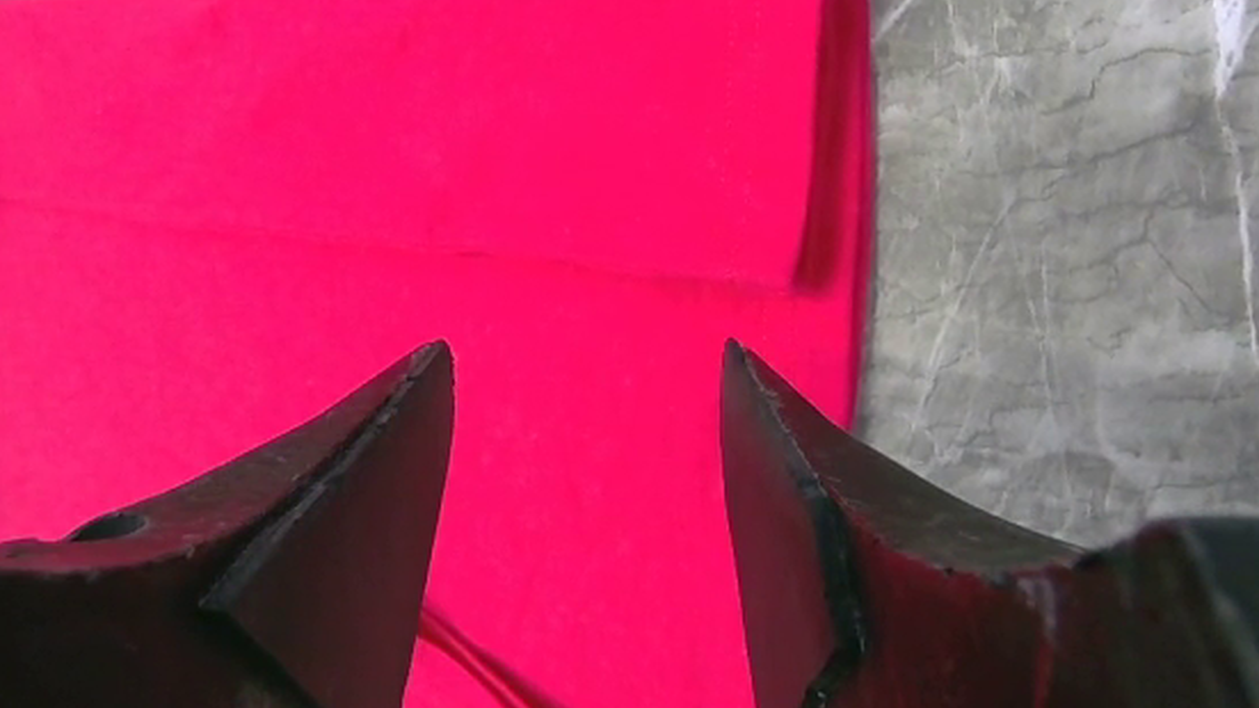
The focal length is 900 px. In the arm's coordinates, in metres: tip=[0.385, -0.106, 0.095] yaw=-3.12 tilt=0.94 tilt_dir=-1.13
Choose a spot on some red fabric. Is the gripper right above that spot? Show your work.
Red fabric: at (167, 213)
Going straight down, the gripper lands at: (751, 319)
Error right in the picture ≈ -0.214 m
Error up in the picture ≈ 0.026 m
Picture right, in the arm's axes = (cos(yaw), sin(yaw)) = (cos(-3.12), sin(-3.12)) = (-1.000, -0.022)
Picture up, in the arm's axes = (-sin(yaw), cos(yaw)) = (0.022, -1.000)
Move = error right × picture right + error up × picture up = -0.214 × (-1.000, -0.022) + 0.026 × (0.022, -1.000) = (0.215, -0.021) m
Target = tip + move = (0.385, -0.106) + (0.215, -0.021) = (0.600, -0.127) m
Distance to move = √(0.215² + (-0.021)²) = 0.216 m
Lined up (within 0.02 m)? 0.216 ≥ 0.02, so no
